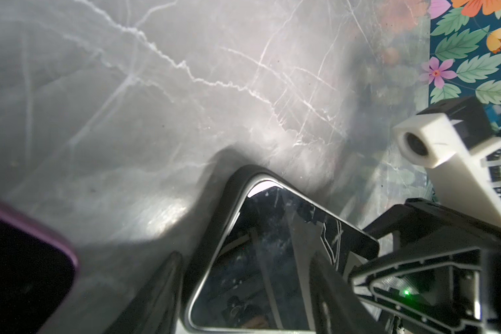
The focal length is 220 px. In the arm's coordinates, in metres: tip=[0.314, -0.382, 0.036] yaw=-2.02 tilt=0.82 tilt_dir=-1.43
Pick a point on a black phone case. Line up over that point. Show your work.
Black phone case: pixel (228, 199)
Where the gripper would land: (234, 257)
Gap right in the picture ~ 0.003 m
Gap up in the picture ~ 0.023 m
Picture right, in the arm's axes = (cos(yaw), sin(yaw)) = (cos(-2.02), sin(-2.02)) = (-0.434, -0.901)
Picture up, in the arm's axes = (-sin(yaw), cos(yaw)) = (0.901, -0.434)
Move = gap right * picture right + gap up * picture up = 0.003 * (-0.434, -0.901) + 0.023 * (0.901, -0.434) = (0.019, -0.013) m
New position = tip + move = (0.314, -0.382) + (0.019, -0.013) = (0.333, -0.395) m
Distance to move = sqrt(0.019**2 + (-0.013)**2) = 0.023 m
Lined up before the move (within 0.02 m)? 0.023 >= 0.02, so no
